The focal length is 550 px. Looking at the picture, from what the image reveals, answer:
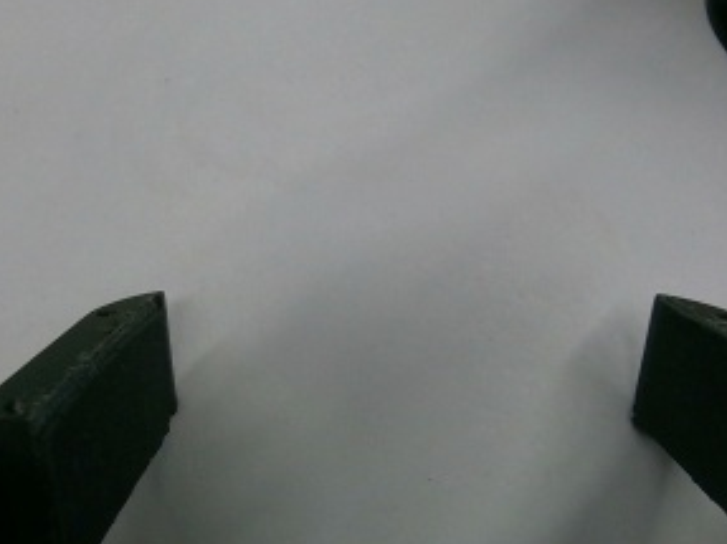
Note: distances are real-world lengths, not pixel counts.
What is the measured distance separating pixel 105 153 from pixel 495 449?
0.362ft

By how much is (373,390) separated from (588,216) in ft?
0.207

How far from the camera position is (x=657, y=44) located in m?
0.151

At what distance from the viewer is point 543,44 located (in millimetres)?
151

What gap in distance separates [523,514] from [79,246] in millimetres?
104

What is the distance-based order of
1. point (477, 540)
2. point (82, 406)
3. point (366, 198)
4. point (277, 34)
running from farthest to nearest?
point (277, 34) → point (366, 198) → point (477, 540) → point (82, 406)

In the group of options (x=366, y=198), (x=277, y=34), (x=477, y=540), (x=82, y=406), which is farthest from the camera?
(x=277, y=34)

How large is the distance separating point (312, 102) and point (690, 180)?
3.63 inches

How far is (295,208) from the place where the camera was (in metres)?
0.124

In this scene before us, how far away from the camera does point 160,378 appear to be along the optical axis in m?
0.084

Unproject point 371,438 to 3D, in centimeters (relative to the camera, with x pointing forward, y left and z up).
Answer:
(10.0, -0.1, -3.1)

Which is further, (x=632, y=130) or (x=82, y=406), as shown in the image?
(x=632, y=130)

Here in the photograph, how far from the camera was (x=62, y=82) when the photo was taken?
0.469ft

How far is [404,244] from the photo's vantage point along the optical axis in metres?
0.120

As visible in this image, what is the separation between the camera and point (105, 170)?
0.129 m

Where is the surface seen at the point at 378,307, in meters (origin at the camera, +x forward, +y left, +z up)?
(0.112, -0.003, -0.007)

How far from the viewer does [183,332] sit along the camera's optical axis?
10.9 centimetres

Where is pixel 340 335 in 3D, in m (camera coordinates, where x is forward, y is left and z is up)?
(0.109, 0.005, -0.013)

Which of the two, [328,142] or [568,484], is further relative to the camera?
[328,142]

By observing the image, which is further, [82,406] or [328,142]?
[328,142]

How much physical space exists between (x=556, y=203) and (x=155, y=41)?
0.115 m

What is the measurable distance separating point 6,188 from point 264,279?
0.219 feet

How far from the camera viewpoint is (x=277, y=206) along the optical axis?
12.4cm
